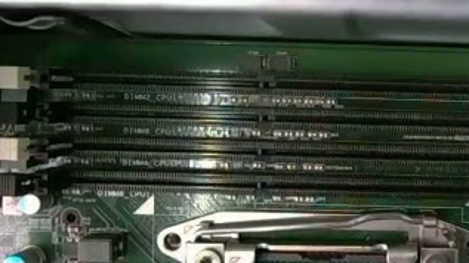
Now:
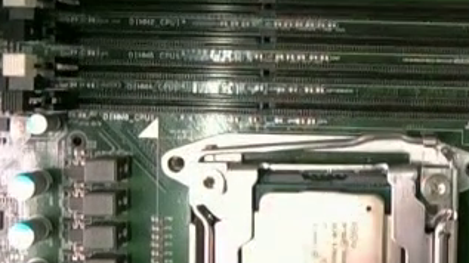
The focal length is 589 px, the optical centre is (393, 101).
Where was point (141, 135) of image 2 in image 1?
[136, 211]
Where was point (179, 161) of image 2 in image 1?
[176, 238]
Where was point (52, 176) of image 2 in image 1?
[45, 253]
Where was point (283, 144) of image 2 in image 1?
[281, 222]
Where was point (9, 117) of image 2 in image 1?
[1, 195]
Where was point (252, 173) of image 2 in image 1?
[249, 253]
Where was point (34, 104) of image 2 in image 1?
[27, 185]
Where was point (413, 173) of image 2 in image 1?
[412, 253]
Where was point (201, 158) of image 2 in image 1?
[198, 237]
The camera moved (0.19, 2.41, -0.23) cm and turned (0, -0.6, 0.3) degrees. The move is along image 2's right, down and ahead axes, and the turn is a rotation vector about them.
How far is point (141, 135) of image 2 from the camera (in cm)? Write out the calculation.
Same point in image 1: (136, 211)
Lens distortion: small
With the camera's turn undone = (136, 211) rotated by (0, 0.6, -0.3) degrees = (144, 212)
Shift in y = 212 - 135 = 77 px
Pixels from centre = 212 - 101 = 111 px
Depth = (focal length × move down - pixels from centre × move ahead) / shift = (589 × 2.41 - 111 × (-0.23)) / 77 = (1419.49 - (-25.53)) / 77 = 1445.02 / 77 = 18.8 cm
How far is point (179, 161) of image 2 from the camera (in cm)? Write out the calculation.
Same point in image 1: (176, 238)
Lens distortion: small
With the camera's turn undone = (176, 238) rotated by (0, 0.6, -0.3) degrees = (184, 239)
Shift in y = 239 - 161 = 78 px
Pixels from centre = 239 - 101 = 138 px
Depth = (focal length × move down - pixels from centre × move ahead) / shift = (589 × 2.41 - 138 × (-0.23)) / 78 = (1419.49 - (-31.74)) / 78 = 1451.23 / 78 = 18.6 cm
